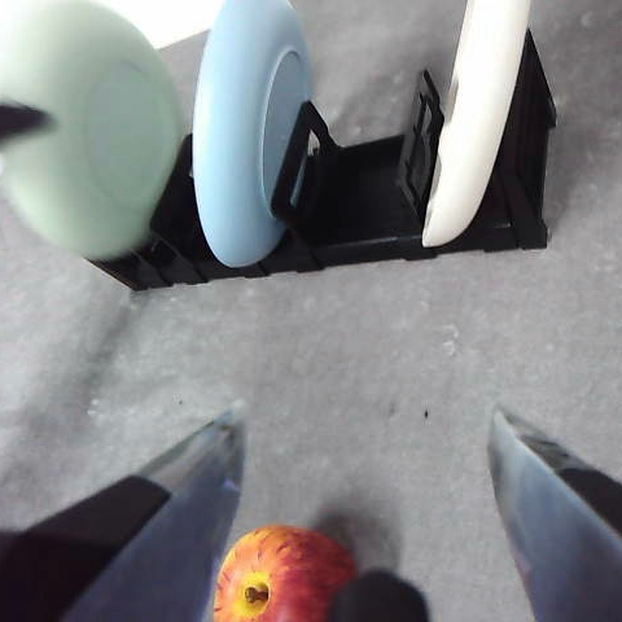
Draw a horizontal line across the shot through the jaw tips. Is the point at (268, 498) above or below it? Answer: Below
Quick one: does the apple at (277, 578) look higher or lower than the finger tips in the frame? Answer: Lower
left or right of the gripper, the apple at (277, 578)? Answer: Left
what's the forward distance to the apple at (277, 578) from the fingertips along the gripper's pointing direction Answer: ~4.2 inches
